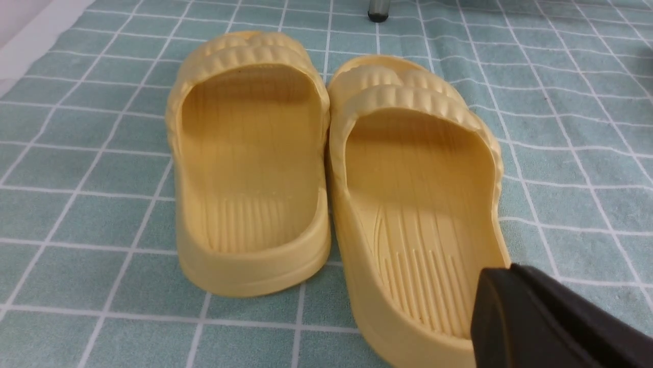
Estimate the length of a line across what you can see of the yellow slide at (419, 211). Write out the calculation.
True size ≈ 9.3 cm
Edge pixels: (334, 218), (498, 205)
Apparent size = √((498 - 334)² + (218 - 205)²) = 165 px
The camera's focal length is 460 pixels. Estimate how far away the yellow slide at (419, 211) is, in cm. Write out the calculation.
Distance from the camera = focal length × true size / apparent size = 460 × 9.3 / 165 = 25.9 cm
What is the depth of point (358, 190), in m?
0.28
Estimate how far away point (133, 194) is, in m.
0.29
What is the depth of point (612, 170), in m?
0.33
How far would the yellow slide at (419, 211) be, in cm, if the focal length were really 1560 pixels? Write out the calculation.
Distance from the camera = focal length × true size / apparent size = 1560 × 9.3 / 165 = 87.9 cm
